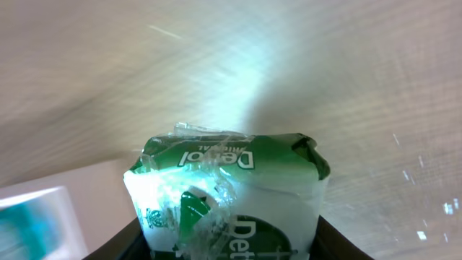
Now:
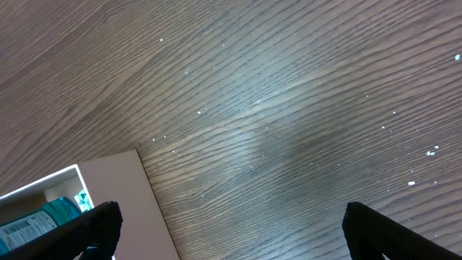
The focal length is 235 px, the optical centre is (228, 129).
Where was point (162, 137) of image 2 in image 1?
hidden
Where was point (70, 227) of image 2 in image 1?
on the gripper
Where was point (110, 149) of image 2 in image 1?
[101, 151]
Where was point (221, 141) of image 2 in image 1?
hidden
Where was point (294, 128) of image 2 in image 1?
hidden
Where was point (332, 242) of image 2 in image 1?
out of view
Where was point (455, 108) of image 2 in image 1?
out of view
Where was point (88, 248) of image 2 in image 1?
on the gripper
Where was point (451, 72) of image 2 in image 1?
out of view
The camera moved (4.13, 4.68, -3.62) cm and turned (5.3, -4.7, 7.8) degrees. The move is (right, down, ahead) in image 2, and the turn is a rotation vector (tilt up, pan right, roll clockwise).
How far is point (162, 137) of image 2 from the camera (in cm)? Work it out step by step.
Match in image 1: hidden, so can't triangulate
Depth by eye ≈ 32.2 cm
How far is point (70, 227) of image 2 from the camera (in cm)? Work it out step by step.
Match in image 1: it moves with the camera, so can't triangulate
Depth by eye ≈ 7.0 cm
